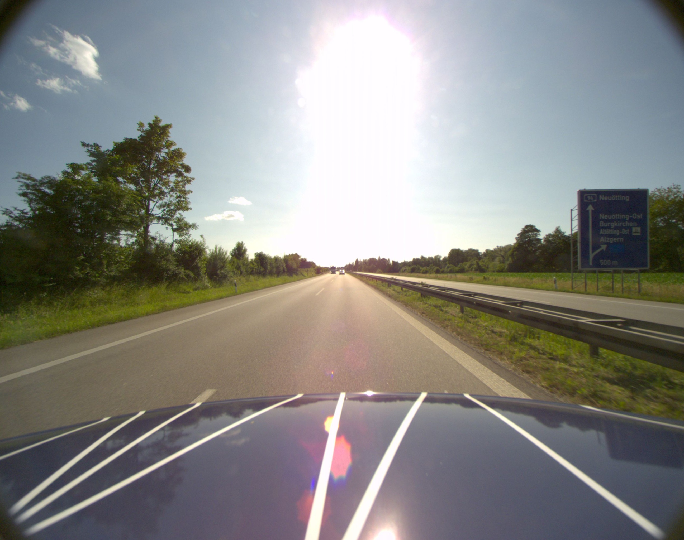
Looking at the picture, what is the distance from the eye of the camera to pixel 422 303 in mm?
10218

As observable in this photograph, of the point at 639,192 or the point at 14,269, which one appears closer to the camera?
the point at 14,269

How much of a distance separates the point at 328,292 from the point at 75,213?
45.5 ft

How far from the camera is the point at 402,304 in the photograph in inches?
424

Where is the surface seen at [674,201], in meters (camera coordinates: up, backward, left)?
(14.08, -47.55, -65.56)

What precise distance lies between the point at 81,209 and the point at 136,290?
4.70m

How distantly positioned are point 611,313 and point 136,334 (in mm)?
16038

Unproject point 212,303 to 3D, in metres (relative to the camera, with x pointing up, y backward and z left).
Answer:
(-1.81, -14.19, 7.74)

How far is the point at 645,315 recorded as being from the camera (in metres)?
8.55

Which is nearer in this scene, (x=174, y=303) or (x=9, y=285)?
(x=9, y=285)

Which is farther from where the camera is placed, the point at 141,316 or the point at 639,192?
the point at 639,192

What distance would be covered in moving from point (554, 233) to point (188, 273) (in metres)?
89.6

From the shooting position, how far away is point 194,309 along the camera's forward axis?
12063mm

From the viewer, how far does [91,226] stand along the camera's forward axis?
37.7 feet

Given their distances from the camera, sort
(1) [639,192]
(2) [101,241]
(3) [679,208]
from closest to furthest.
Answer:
1. (2) [101,241]
2. (1) [639,192]
3. (3) [679,208]

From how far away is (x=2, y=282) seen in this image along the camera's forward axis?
8802 mm

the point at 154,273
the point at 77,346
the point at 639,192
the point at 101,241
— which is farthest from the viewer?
the point at 639,192

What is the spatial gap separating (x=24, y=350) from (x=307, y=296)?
11045mm

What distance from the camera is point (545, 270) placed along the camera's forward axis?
237 feet

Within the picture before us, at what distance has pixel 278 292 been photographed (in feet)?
62.6

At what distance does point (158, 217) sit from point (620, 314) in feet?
83.1

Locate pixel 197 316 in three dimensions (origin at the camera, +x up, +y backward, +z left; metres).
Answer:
(-1.79, -9.93, 6.03)

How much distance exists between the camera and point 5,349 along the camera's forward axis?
19.5 ft
